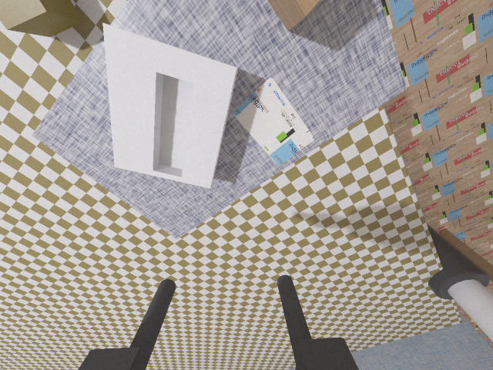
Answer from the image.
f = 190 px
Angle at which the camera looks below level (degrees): 59
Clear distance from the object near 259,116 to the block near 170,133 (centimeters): 0.6
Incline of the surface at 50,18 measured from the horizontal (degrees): 90
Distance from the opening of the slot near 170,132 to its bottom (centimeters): 1.7
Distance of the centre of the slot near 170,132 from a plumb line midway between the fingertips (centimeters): 9.2
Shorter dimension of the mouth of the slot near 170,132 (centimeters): 3.1
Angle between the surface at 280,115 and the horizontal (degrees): 0
